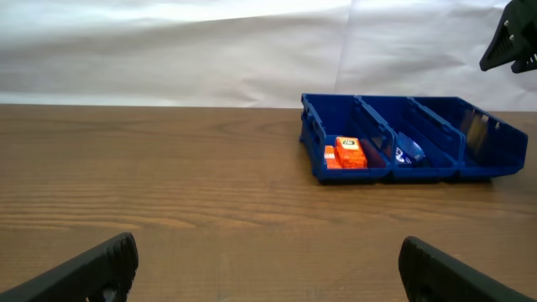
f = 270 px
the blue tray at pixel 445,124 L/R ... right
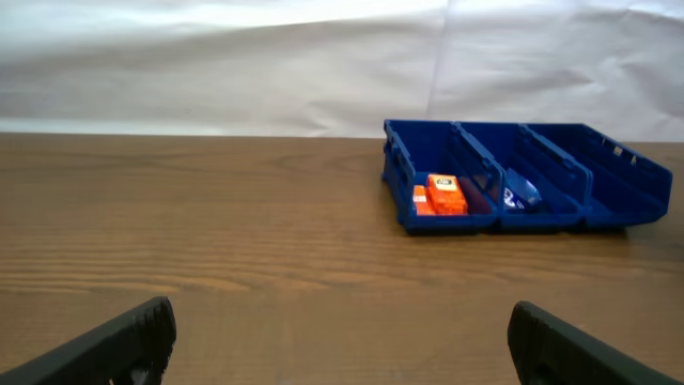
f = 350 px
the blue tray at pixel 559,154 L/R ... right
